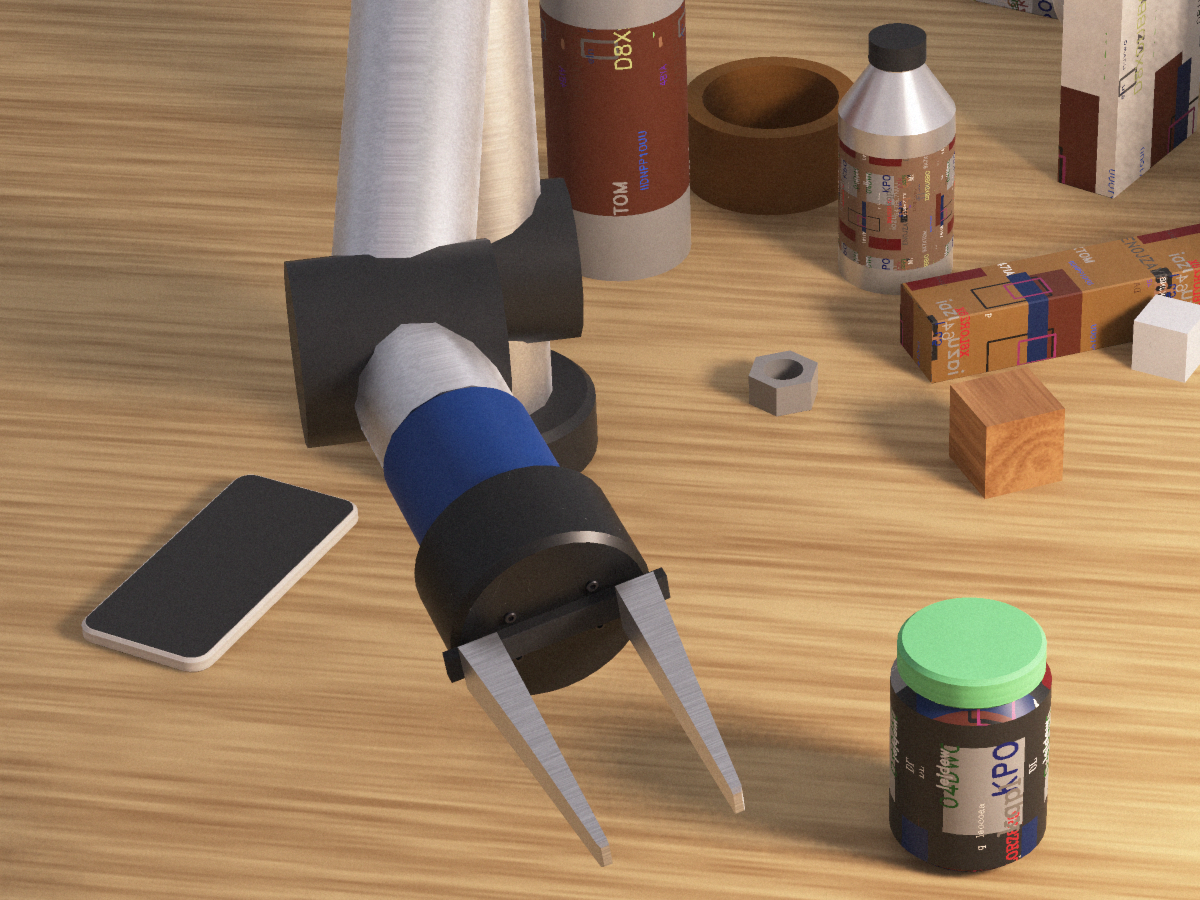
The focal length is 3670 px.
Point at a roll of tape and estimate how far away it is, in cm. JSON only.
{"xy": [765, 135], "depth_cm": 199.9}
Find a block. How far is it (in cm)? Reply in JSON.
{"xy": [1167, 338], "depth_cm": 185.4}
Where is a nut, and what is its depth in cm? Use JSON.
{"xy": [783, 383], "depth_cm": 184.4}
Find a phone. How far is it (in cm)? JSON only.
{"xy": [220, 573], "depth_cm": 173.7}
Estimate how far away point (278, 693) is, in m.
1.670
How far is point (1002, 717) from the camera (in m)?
1.498
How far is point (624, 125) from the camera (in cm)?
191.7
